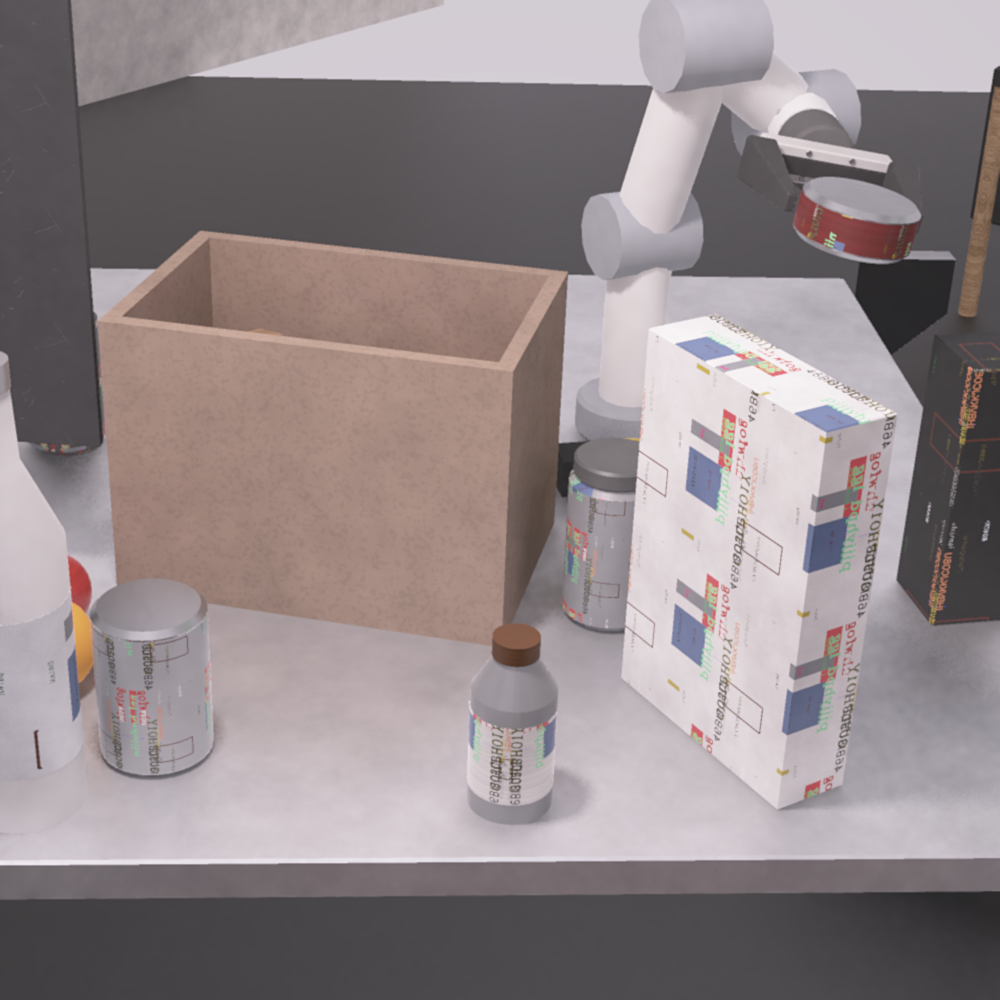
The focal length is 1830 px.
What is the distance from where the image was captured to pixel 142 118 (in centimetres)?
530.0

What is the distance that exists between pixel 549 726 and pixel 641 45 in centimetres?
60.4

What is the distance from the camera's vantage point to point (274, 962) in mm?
2185

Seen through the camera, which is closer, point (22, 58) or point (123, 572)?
point (22, 58)

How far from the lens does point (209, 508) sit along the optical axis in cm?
133.9

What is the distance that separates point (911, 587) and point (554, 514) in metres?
0.29

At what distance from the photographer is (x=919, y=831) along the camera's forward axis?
1.16m

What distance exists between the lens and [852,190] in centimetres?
129.2

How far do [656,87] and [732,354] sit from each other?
38.1 centimetres

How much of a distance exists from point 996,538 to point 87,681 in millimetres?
670

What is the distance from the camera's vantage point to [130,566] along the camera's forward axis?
1.38 m

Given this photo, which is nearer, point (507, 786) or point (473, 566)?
point (507, 786)

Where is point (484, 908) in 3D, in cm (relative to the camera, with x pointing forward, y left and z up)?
(228.4, 1.9, -51.1)

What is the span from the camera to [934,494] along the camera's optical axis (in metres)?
1.36

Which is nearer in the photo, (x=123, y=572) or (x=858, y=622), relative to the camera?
(x=858, y=622)

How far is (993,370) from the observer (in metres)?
1.29

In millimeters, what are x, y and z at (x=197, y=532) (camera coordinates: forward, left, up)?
(1351, 224, -24)

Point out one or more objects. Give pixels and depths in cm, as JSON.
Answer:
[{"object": "jar", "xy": [600, 533], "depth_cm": 131.9}, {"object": "can", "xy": [152, 676], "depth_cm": 114.4}]
